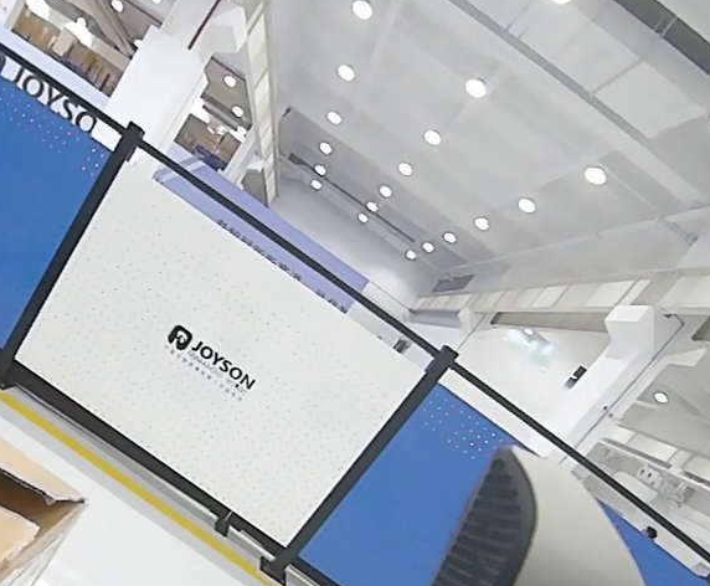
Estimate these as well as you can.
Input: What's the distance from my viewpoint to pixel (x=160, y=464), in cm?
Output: 241.8 cm
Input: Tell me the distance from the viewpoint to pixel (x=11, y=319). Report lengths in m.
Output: 2.321 m
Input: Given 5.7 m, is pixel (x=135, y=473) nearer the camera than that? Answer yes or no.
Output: yes
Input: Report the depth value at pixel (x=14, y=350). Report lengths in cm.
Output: 232.7 cm
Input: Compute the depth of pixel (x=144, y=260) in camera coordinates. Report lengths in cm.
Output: 242.4 cm
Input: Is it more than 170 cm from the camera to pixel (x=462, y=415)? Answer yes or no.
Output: yes
